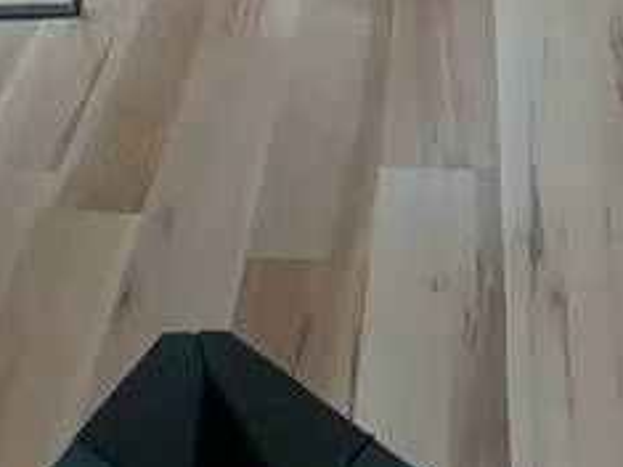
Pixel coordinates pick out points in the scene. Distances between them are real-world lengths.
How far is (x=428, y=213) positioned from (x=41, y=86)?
0.194m

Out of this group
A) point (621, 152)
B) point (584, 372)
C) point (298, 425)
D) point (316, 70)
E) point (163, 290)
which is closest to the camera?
point (298, 425)

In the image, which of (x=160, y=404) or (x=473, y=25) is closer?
(x=160, y=404)

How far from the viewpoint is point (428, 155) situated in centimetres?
34.9

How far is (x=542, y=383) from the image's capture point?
0.279 m

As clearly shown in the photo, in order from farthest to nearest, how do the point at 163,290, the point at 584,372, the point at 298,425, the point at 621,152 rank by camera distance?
the point at 621,152 → the point at 163,290 → the point at 584,372 → the point at 298,425

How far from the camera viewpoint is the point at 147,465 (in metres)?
0.068

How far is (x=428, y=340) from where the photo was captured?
291mm

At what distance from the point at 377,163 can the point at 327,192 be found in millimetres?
25

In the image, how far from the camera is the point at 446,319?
29.6 cm

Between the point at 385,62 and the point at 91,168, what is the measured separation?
137 mm

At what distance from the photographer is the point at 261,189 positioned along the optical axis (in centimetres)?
34.1

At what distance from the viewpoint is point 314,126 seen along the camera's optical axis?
36.5 cm

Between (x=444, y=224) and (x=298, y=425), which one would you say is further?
(x=444, y=224)

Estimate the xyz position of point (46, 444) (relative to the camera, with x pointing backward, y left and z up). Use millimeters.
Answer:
(-268, 85, -69)

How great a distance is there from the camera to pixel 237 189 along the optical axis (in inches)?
13.45

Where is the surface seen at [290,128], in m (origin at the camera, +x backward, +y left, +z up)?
(-0.365, 0.010, 0.044)

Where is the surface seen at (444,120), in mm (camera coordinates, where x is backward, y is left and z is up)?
(-363, -51, 45)

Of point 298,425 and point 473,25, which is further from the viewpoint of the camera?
point 473,25

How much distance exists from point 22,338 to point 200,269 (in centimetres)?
6.9

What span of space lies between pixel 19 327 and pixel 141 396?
0.234 meters

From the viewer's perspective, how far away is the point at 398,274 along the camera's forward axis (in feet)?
1.018

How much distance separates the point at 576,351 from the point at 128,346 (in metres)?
0.142
